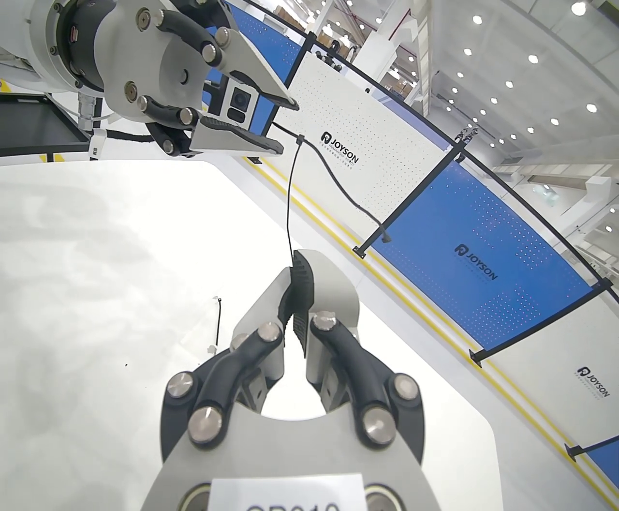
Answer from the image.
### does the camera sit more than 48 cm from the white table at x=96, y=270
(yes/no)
no

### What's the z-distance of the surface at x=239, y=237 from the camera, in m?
Its depth is about 0.48 m.

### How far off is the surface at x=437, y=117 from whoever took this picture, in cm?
About 460 cm from the camera.

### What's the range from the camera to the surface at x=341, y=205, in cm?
Depth: 155 cm.

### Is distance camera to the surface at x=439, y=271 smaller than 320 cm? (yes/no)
yes

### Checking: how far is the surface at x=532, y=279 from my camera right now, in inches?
50 in from the camera.

